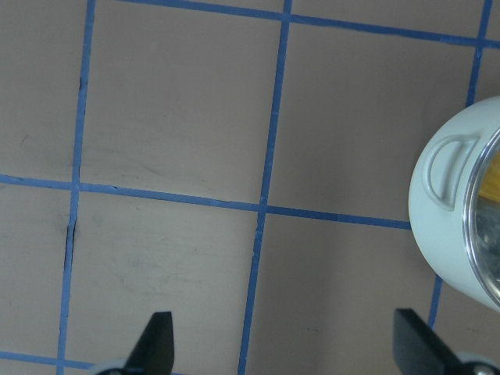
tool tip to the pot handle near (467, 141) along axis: 20 centimetres
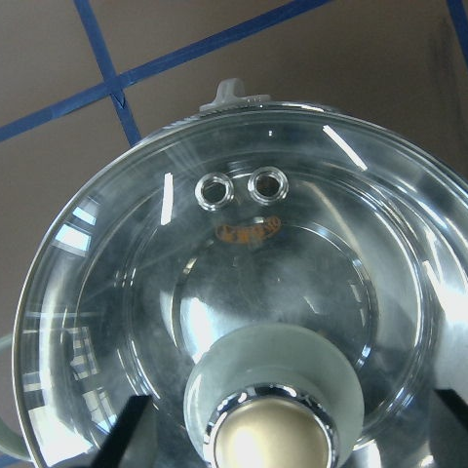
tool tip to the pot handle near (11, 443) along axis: 7 centimetres
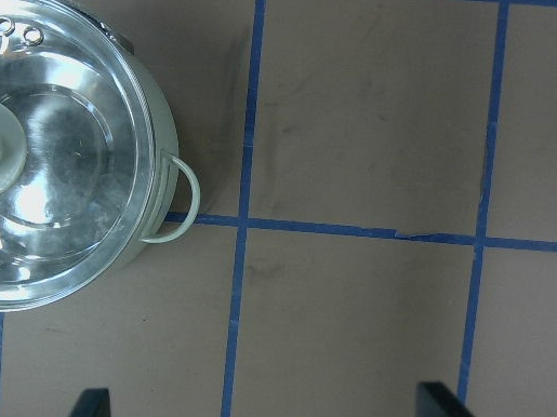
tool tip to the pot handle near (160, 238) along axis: 23 centimetres
